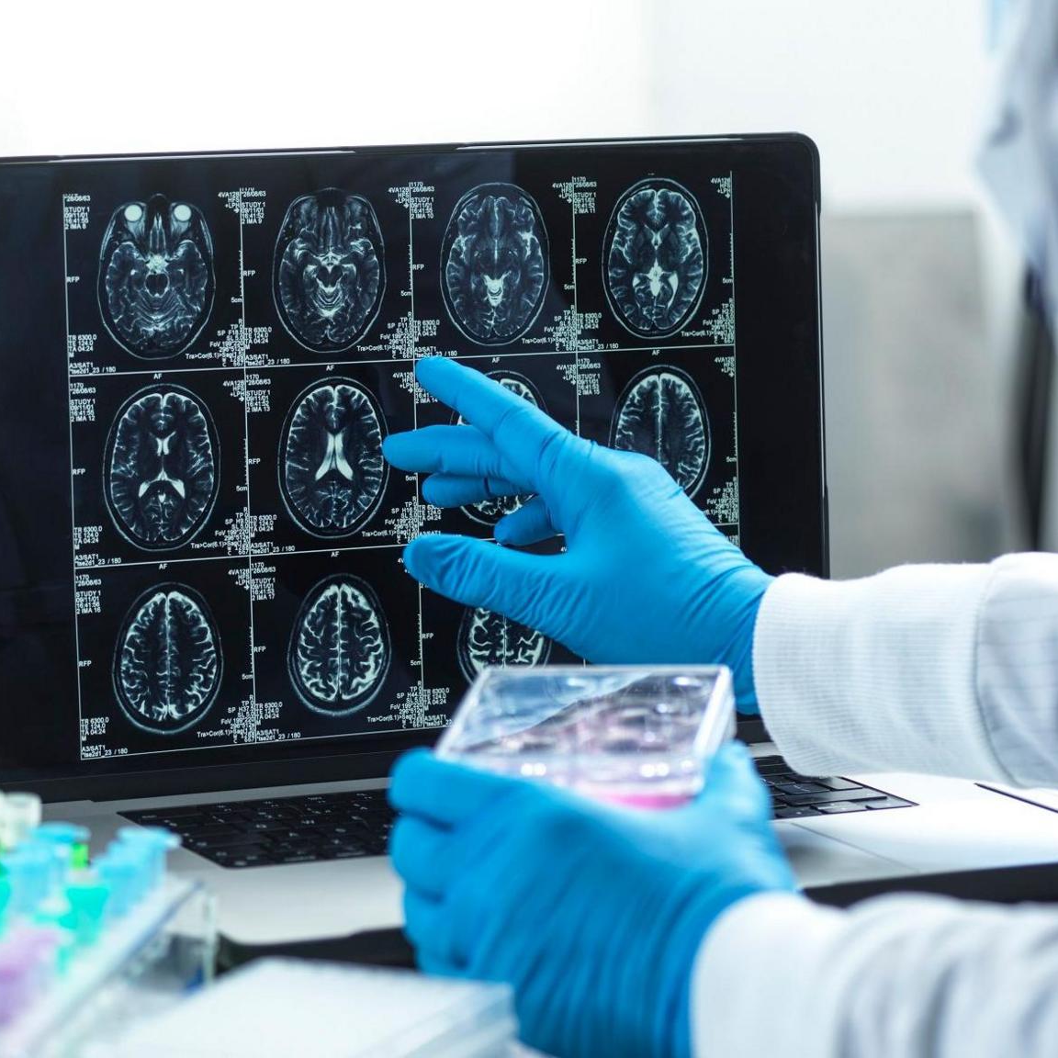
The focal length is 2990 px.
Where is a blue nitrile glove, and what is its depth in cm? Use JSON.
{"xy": [601, 523], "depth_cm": 115.6}
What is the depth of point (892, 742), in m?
1.13
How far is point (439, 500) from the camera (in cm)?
119.0
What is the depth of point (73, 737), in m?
1.16
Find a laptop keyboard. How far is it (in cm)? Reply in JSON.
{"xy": [376, 819], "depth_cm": 112.6}
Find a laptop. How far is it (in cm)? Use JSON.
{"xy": [293, 512], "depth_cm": 118.1}
